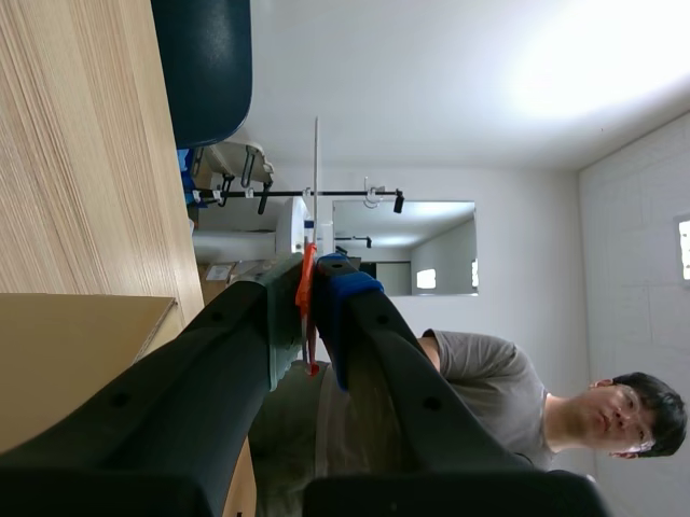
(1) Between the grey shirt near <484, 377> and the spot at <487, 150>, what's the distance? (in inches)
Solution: 61.0 in.
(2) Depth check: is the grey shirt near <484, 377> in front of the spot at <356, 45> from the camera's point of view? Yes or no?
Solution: Yes.
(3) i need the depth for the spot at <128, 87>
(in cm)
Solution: 37.7 cm.
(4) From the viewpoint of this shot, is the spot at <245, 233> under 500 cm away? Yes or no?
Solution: Yes.
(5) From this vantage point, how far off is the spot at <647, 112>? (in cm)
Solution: 176.6 cm.
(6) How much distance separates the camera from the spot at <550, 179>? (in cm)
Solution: 246.7 cm.
